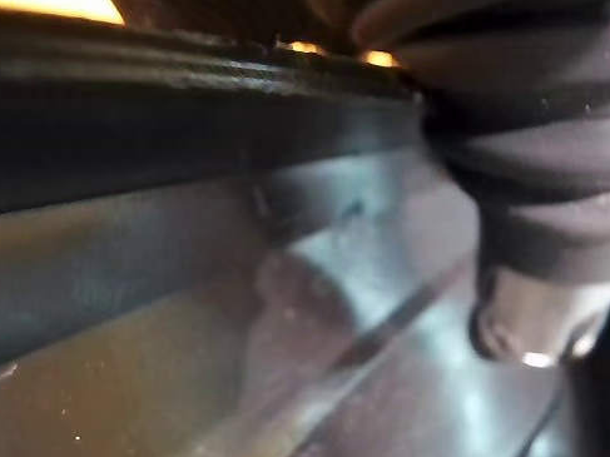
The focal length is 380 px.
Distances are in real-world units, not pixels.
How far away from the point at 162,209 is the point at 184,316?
23mm

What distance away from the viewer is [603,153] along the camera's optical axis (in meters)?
0.067

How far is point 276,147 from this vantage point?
72mm

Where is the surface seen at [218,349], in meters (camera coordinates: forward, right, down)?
(0.083, -0.019, 0.027)

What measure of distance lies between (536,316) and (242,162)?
0.083 m

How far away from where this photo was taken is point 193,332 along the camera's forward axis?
0.077 meters

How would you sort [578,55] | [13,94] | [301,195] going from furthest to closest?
[301,195] → [578,55] → [13,94]

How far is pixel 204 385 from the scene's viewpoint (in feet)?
0.276

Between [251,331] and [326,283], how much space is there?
0.088 feet

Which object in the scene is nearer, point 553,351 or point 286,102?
point 286,102

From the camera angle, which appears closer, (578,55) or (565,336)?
(578,55)

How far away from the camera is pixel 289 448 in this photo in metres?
0.091

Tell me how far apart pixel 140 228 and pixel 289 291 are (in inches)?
1.69

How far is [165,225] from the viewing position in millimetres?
66

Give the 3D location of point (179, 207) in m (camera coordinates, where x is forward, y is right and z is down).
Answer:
(0.066, -0.022, -0.004)

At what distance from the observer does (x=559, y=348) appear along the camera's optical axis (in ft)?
0.334

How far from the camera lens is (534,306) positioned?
0.313 feet

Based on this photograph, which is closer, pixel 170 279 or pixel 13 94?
pixel 13 94

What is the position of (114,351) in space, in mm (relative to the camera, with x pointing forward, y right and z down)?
(60, -32, 20)

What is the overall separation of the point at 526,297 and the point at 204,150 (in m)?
0.083

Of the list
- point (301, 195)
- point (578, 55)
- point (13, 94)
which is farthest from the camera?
point (301, 195)

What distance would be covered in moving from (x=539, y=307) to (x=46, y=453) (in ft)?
0.350

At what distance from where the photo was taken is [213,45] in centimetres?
5.3
